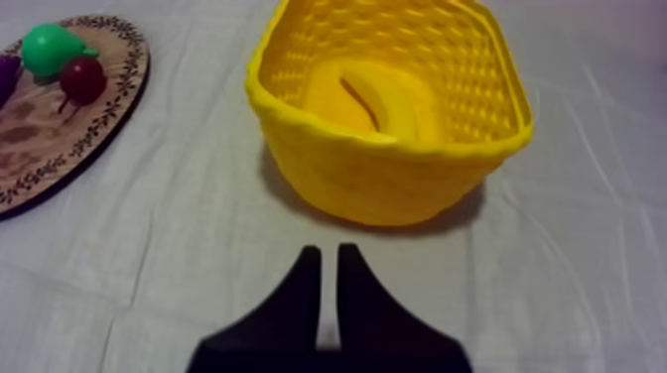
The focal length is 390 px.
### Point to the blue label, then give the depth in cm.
not found

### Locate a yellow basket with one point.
387,179

